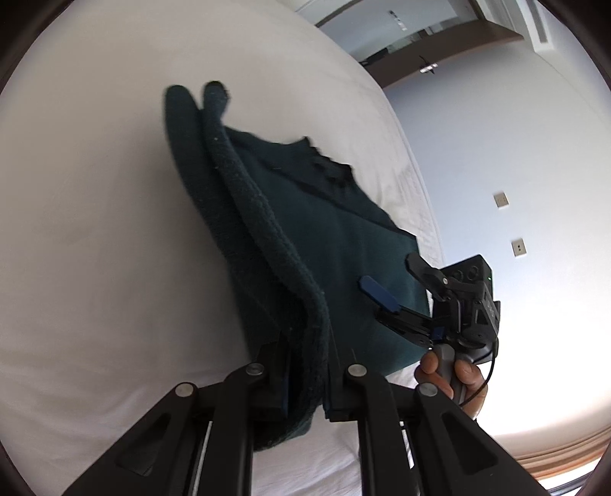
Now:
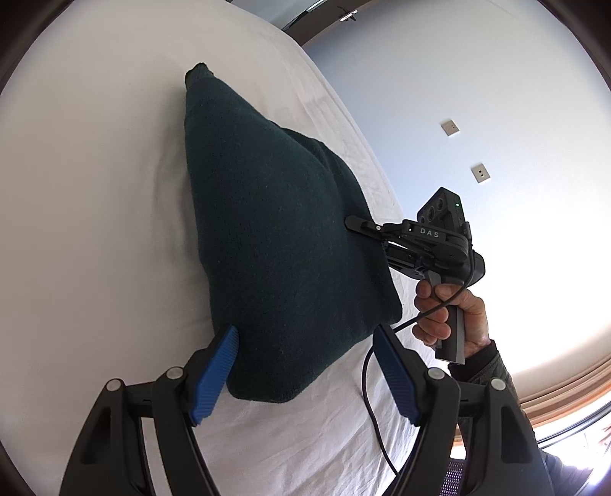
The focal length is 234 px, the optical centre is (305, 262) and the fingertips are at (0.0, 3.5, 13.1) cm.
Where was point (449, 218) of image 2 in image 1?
[480, 291]
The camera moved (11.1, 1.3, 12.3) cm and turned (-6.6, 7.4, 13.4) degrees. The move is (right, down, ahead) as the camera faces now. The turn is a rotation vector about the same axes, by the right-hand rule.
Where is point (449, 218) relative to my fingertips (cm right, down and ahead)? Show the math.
Same point in image 1: (480, 291)
Lens distortion: too large to triangulate
Depth: about 24.3 cm
Right of the camera: about 17.6 cm
Down from the camera: about -5.5 cm
From the fingertips = (right, down, depth) - fingertips = (17.6, -5.5, 24.3) - (0.0, 3.5, 13.1) = (17.6, -9.0, 11.2) cm
Between the fingers? no
